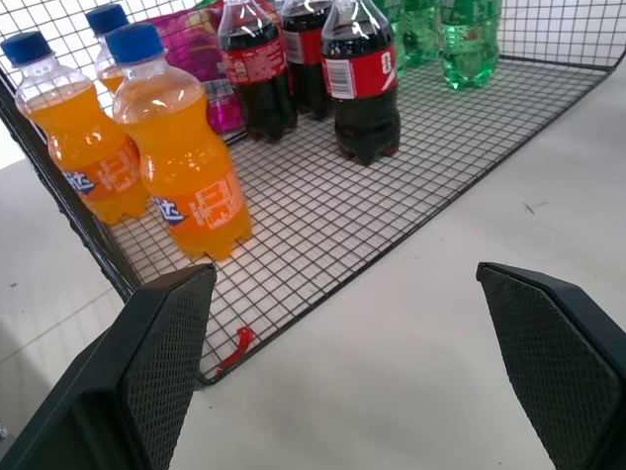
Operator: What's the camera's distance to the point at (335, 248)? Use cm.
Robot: 28 cm
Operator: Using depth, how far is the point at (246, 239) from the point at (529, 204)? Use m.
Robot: 0.21 m
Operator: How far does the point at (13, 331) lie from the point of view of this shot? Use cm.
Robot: 29 cm
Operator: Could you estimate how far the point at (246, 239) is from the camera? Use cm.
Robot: 31 cm
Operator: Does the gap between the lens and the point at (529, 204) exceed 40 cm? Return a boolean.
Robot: false
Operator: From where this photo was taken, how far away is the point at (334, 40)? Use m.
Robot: 0.30 m
